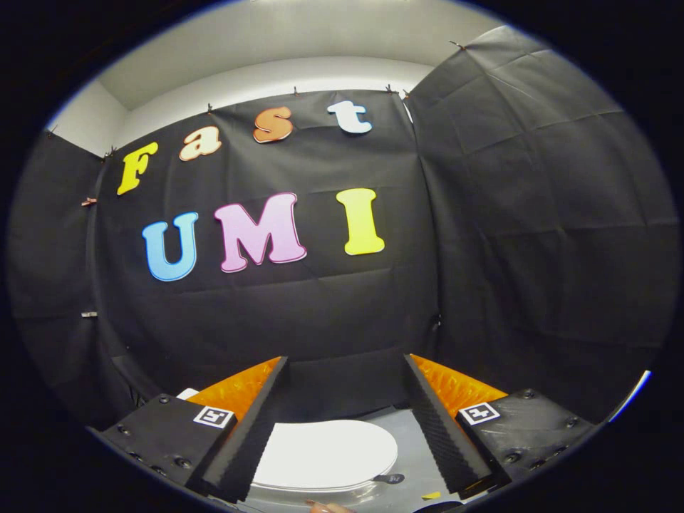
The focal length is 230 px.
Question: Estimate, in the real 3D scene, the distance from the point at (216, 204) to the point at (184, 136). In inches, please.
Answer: ~24.0 inches.

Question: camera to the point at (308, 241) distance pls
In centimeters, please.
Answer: ~88.2 centimeters.

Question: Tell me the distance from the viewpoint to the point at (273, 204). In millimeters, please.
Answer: ~886 millimeters.

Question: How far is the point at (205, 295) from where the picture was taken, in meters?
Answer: ~0.810 meters.

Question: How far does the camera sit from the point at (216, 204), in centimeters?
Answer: ~86.4 centimeters.

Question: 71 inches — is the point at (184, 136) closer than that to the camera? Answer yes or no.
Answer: Yes.

